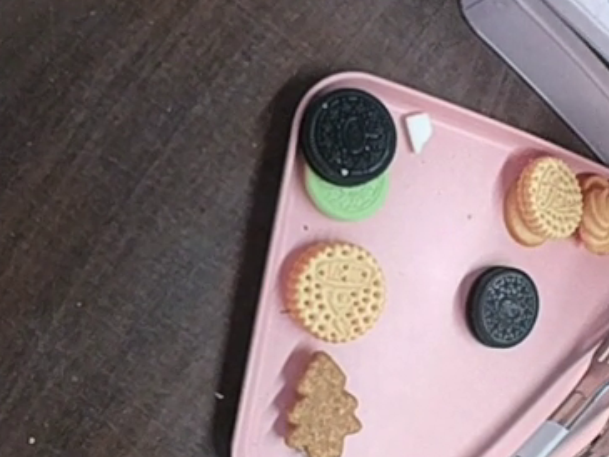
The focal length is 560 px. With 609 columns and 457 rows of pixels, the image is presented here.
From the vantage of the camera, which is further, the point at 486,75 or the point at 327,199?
the point at 486,75

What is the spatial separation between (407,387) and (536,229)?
0.113 meters

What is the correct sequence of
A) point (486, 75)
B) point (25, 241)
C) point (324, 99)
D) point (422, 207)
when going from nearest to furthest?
point (25, 241) < point (324, 99) < point (422, 207) < point (486, 75)

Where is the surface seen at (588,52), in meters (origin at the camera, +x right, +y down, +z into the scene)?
(0.155, -0.096, 0.270)

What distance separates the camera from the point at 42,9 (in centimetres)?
23.2

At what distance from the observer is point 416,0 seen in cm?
29.9

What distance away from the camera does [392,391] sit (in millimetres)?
282

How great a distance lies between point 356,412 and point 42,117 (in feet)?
0.685

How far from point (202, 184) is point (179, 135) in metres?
0.025

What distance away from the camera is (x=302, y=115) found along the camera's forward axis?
0.260 m

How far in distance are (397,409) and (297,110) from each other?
16.1 centimetres

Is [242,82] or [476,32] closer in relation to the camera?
[242,82]

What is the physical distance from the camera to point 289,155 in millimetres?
257

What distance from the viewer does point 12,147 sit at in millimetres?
227

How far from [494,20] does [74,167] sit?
0.238 m

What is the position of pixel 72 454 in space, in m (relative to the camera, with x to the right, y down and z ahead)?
(-0.107, 0.105, 0.231)

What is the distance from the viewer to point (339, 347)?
0.273 meters

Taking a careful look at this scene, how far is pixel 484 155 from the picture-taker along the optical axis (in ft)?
1.005

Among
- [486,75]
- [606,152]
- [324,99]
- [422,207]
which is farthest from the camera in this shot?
[606,152]

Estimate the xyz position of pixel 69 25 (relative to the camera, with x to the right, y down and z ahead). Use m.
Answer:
(-0.110, -0.096, 0.236)

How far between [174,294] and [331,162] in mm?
93

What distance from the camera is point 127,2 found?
0.246 meters

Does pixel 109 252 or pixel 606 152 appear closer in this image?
pixel 109 252
